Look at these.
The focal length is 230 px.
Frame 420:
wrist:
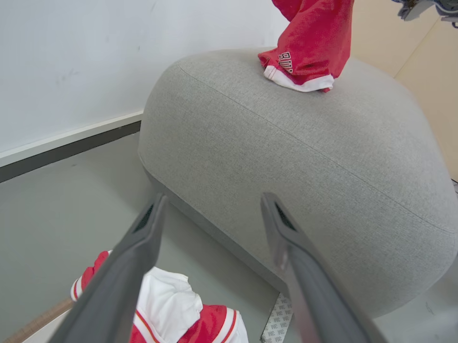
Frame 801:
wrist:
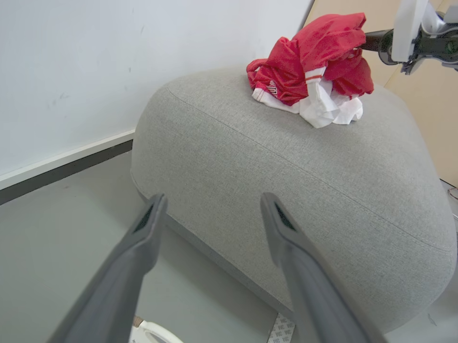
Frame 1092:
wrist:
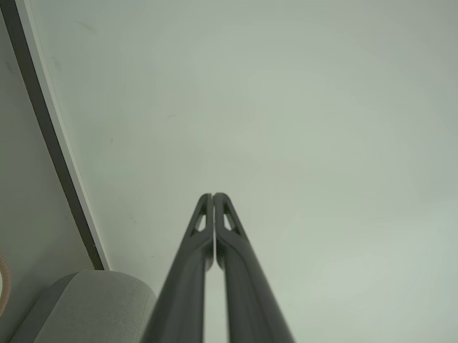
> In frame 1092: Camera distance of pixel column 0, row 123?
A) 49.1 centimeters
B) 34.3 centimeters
A
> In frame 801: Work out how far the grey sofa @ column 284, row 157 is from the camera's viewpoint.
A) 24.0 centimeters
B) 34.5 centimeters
B
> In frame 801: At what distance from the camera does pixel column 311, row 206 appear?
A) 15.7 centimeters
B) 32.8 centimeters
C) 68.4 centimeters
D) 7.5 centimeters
B
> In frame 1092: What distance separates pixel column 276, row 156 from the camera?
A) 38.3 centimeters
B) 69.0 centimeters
B
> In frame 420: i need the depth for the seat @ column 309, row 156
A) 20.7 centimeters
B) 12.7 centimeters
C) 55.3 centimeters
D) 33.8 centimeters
D
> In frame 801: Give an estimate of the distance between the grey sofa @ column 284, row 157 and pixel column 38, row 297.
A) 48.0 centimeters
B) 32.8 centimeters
A
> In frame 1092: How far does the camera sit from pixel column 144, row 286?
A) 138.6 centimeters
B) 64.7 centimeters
B
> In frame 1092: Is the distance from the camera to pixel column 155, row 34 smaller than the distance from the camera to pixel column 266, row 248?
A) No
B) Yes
B
